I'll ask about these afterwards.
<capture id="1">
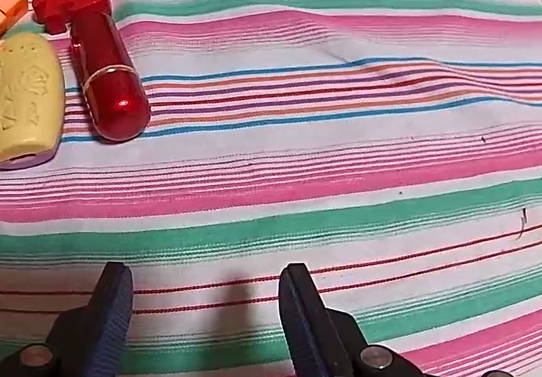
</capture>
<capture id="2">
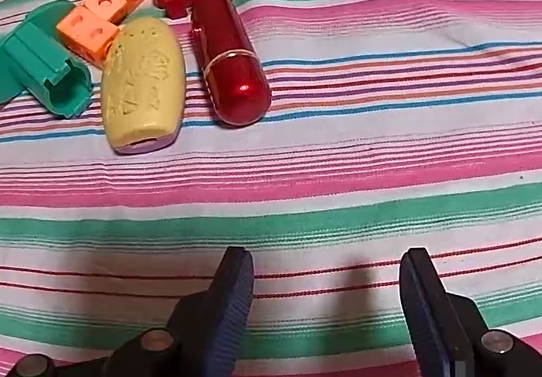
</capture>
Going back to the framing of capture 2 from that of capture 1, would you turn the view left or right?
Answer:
left
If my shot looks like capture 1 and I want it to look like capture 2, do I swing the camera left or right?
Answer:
left
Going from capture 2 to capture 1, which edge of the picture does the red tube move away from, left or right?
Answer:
right
